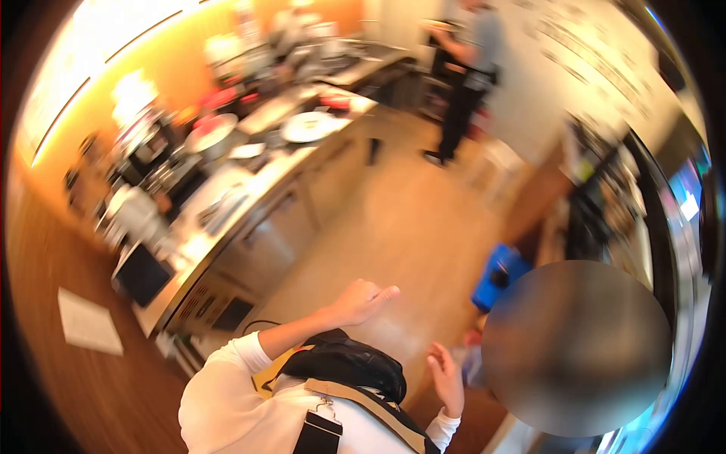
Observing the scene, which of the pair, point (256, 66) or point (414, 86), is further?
point (414, 86)

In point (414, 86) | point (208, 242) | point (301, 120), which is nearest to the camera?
point (208, 242)

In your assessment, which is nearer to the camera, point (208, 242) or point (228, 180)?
point (208, 242)

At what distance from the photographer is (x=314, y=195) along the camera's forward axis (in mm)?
1138

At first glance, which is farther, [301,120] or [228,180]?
[301,120]

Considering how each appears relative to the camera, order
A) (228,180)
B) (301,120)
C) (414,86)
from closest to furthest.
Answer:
(228,180) → (301,120) → (414,86)

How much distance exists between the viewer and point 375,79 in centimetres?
149.0

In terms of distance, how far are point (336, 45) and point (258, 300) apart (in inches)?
69.56

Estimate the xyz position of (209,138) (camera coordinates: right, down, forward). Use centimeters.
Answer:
(-66.1, -37.4, 79.8)

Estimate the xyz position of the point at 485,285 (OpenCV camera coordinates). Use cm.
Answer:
(70.5, 34.8, 117.7)

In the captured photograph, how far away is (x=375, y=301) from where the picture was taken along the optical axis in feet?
1.19

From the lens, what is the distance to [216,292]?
0.83m

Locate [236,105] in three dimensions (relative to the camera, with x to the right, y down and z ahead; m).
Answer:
(-0.636, -0.605, 0.933)

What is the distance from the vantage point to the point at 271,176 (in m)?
0.86

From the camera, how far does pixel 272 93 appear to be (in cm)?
102.7

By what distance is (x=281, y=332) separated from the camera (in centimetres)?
33.5

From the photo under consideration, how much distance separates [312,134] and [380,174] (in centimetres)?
98.2

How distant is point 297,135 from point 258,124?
192mm

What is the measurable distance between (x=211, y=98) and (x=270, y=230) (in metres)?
0.74

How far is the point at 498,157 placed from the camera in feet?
4.72

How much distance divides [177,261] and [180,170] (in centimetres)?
39.7

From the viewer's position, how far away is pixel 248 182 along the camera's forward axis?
2.724 feet

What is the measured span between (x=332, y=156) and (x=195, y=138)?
0.68m
